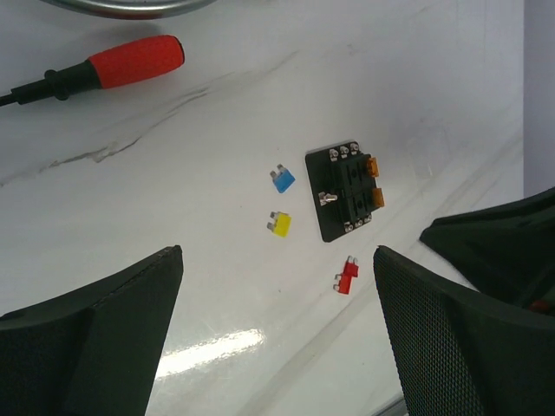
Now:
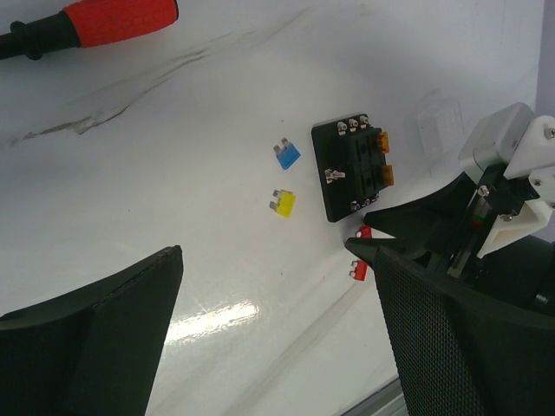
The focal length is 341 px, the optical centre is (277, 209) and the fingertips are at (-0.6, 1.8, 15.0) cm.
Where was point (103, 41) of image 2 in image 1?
[120, 83]
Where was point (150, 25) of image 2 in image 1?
[160, 69]
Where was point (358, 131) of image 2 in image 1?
[349, 157]
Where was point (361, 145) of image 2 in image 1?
[351, 170]
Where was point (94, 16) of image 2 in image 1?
[114, 63]
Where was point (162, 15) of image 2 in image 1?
[171, 60]
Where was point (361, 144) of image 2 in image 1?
[351, 169]
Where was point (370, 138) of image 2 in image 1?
[360, 163]
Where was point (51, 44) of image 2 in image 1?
[77, 87]
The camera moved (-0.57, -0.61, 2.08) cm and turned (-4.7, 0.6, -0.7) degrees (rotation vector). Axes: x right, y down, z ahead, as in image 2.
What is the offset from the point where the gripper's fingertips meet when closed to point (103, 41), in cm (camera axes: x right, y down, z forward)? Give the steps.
Match in image 1: (120, 83)
Lens distortion: small
Without the rotation = (120, 83) rotated by (4.7, -0.6, 0.7) degrees = (112, 47)
Disparity in x = 112 - 103 = 9 px, too small to triangulate
Depth: about 17.2 cm
Right of the camera: about -8.9 cm
Down from the camera: about -8.6 cm
Offset = (right, down, depth) - fingertips = (-8.9, -8.6, 17.2) - (-0.6, 1.8, 15.0) = (-8.3, -10.4, 2.2) cm
Between the fingers? no
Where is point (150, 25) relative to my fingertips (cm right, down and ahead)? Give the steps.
Match in image 1: (160, 69)
Lens distortion: small
Without the rotation = (160, 69) rotated by (4.7, -0.6, 0.7) degrees = (153, 33)
Disparity in y = 33 - 25 = 8 px, too small to triangulate
Depth: about 18.2 cm
Right of the camera: about -6.9 cm
Down from the camera: about -10.0 cm
Offset = (right, down, depth) - fingertips = (-6.9, -10.0, 18.2) - (-0.6, 1.8, 15.0) = (-6.3, -11.8, 3.2) cm
Between the fingers? no
